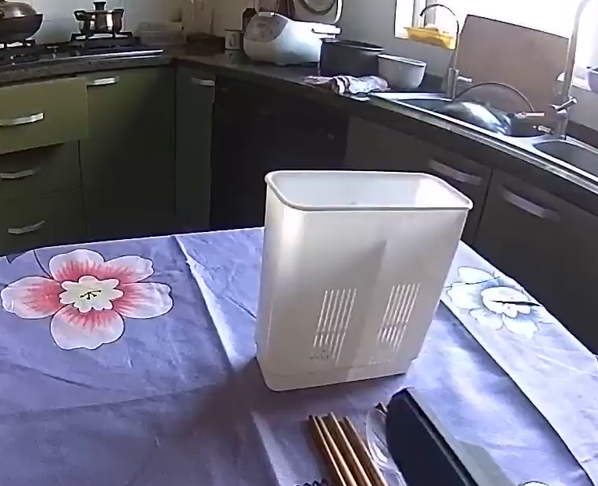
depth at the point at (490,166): 35 inches
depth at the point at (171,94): 68 inches
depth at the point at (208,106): 63 inches
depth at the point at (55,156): 60 inches
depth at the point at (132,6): 79 inches
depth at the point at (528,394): 15 inches
